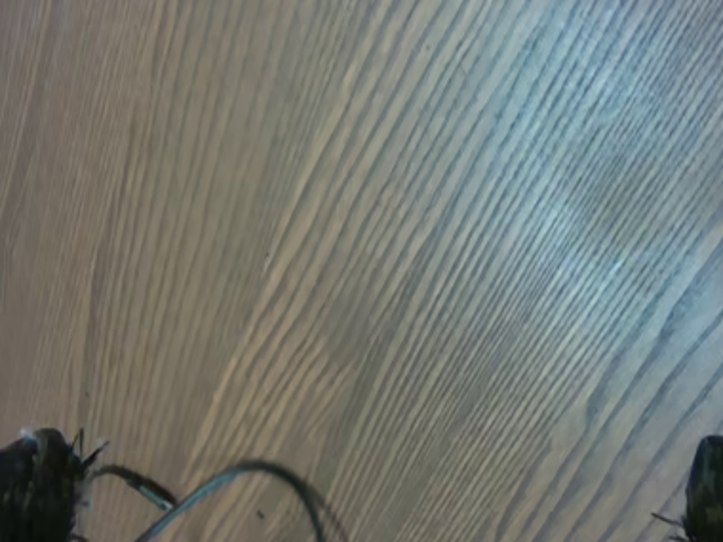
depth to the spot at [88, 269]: 412 mm
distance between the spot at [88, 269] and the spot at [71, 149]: 78 mm
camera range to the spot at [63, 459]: 94 mm
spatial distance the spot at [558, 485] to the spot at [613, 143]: 148 mm
